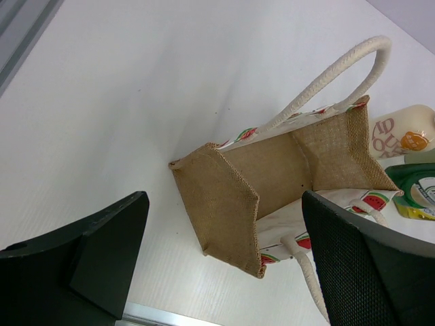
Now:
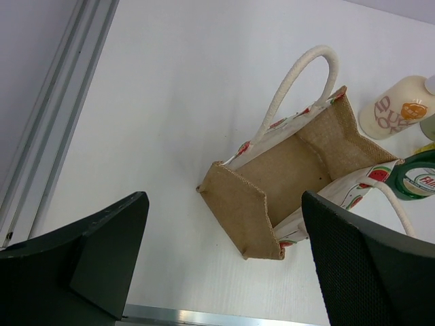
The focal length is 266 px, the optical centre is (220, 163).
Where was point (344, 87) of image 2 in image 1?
[367, 97]
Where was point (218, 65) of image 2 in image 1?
[227, 29]
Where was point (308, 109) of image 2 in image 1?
[324, 110]
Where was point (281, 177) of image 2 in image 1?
[264, 174]
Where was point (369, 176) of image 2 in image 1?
[364, 200]
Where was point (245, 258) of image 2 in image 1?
[205, 254]
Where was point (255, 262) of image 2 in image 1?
[215, 261]
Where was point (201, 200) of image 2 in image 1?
[171, 178]
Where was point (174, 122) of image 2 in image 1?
[161, 79]
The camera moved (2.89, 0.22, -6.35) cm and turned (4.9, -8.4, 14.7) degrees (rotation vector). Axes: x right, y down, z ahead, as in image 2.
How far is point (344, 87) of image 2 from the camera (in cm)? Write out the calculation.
In image 1: (367, 97)
Lens distortion: small
Without the rotation = (367, 97) rotated by (-4.9, 8.4, -14.7) degrees = (397, 73)
Shift in x = 397 - 344 = 53 px
Pixels from centre = 397 - 220 = 177 px
Depth = (focal length · move right - pixels from centre · move ahead) / shift = (266 · 2.89 - 177 · (-6.35)) / 53 = (768.74 - (-1123.95)) / 53 = 1892.69 / 53 = 35.7 cm
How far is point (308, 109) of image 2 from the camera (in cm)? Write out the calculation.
In image 1: (324, 110)
Lens distortion: small
Without the rotation = (324, 110) rotated by (-4.9, 8.4, -14.7) degrees = (354, 100)
Shift in x = 354 - 308 = 46 px
Pixels from centre = 354 - 220 = 134 px
Depth = (focal length · move right - pixels from centre · move ahead) / shift = (266 · 2.89 - 134 · (-6.35)) / 46 = (768.74 - (-850.9)) / 46 = 1619.64 / 46 = 35.2 cm
